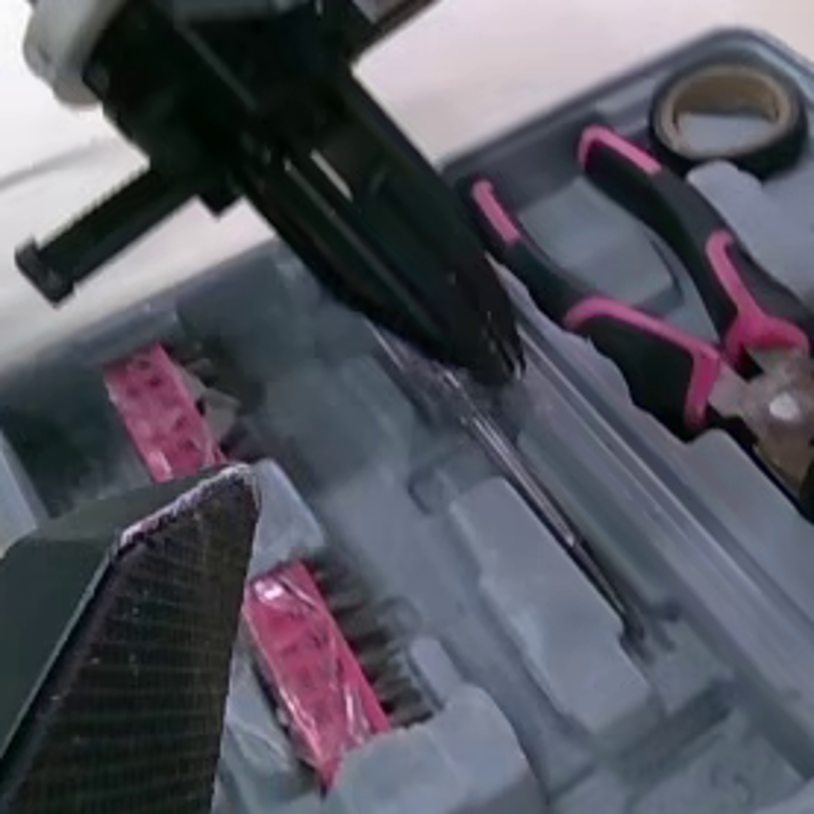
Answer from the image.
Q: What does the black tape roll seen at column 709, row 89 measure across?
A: Roughly 1.7 inches.
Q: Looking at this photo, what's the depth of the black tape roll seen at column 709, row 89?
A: The depth is 13.2 inches.
